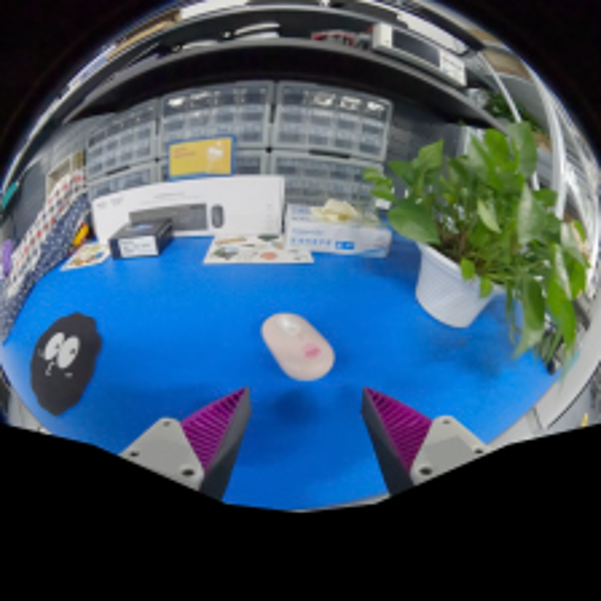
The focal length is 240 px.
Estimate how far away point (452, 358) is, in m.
0.277
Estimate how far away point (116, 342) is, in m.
0.243
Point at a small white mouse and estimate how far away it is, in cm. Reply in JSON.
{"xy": [296, 347], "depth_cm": 24.4}
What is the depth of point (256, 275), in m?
0.399
